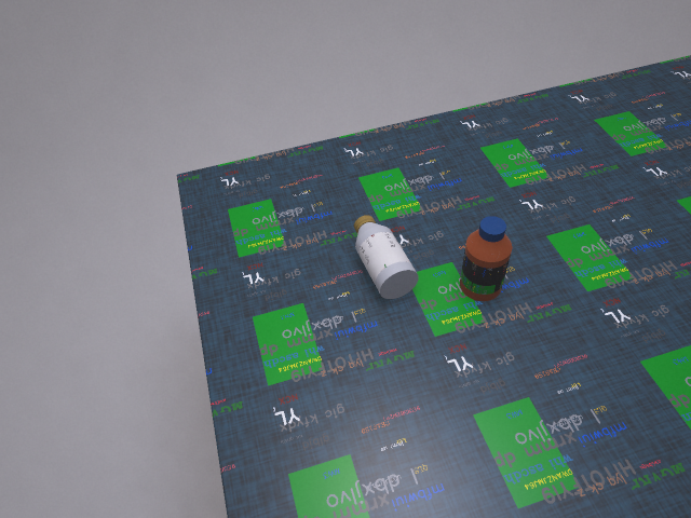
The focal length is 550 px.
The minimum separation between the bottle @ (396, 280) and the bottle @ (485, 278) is 2.2 inches.
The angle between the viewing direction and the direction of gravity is 40 degrees.
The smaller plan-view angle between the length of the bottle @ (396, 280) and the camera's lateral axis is 69 degrees.
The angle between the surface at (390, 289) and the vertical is 0 degrees.
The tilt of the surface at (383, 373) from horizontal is 0 degrees.
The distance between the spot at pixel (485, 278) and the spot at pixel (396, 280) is 4.3 inches.
